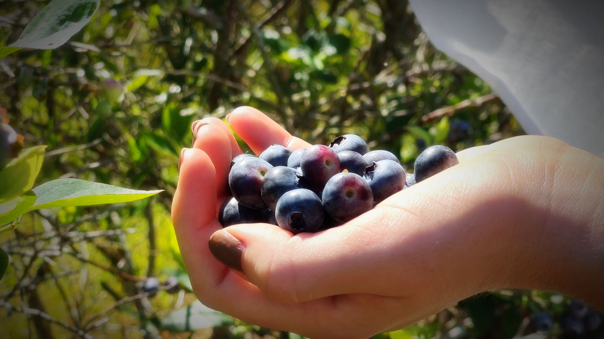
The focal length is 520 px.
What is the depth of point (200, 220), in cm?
15.1
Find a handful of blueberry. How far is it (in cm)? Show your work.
Pixel: (320, 183)
Endpoints: (222, 205), (457, 161)
Size in the image = √((457 - 222)² + (205 - 161)²) = 239 px
Real size ≈ 7.2 cm
Distance from the camera = focal length · real size / size in the image = 520 · 7.2 / 239 = 15.7 cm
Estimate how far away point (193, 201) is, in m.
0.15
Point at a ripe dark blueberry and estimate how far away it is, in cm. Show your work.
Pixel: (249, 182)
Endpoints: (248, 207), (249, 157)
Size in the image = √((249 - 248)² + (207 - 157)²) = 50 px
Real size ≈ 1.5 cm
Distance from the camera = focal length · real size / size in the image = 520 · 1.5 / 50 = 15.6 cm
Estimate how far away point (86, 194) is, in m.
0.11
